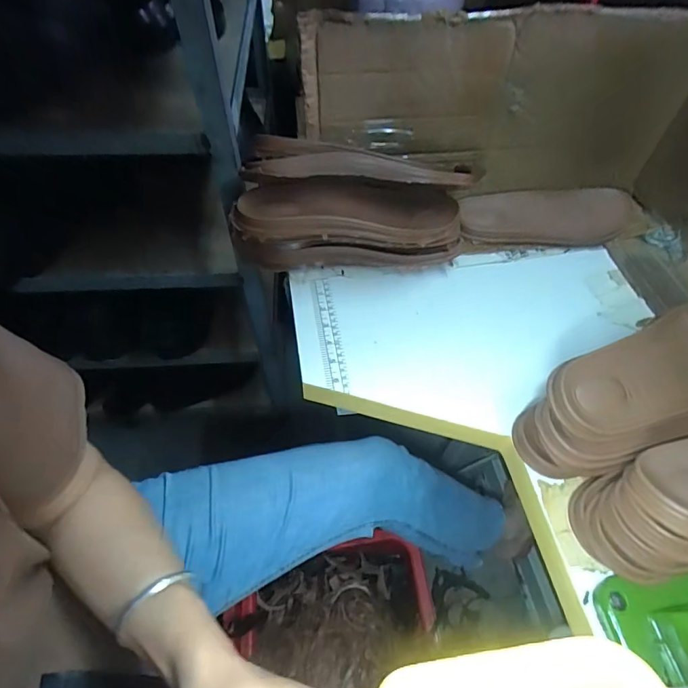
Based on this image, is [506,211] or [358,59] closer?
[358,59]

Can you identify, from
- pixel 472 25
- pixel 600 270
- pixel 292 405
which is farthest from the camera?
pixel 292 405

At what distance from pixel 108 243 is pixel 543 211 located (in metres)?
0.655

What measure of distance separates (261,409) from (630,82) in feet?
3.229

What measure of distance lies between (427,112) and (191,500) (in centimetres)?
56.9

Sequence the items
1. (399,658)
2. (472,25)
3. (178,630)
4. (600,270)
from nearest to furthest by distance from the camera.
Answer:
1. (178,630)
2. (472,25)
3. (600,270)
4. (399,658)

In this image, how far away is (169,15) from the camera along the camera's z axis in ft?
2.294

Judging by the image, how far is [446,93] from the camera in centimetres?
56.7

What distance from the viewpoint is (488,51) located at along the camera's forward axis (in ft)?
1.727

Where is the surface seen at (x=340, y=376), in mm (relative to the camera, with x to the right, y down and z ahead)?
(-4, 36, 483)

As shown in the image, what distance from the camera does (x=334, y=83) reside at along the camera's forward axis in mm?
541

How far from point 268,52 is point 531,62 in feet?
2.871

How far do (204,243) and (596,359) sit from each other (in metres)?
0.636

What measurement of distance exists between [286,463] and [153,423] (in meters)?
0.763

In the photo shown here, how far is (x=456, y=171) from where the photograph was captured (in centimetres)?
50.3

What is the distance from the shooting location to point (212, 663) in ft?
0.796

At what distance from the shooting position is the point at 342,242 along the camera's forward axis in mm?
533

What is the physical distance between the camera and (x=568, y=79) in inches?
21.26

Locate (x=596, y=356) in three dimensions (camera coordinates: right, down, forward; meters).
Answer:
(0.228, 0.011, 0.391)

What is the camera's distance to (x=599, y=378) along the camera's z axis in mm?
386

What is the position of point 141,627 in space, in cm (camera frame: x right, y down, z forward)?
(-12.6, 17.6, 27.2)

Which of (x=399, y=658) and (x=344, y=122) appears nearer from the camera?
(x=344, y=122)

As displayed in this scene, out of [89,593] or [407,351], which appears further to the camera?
[407,351]
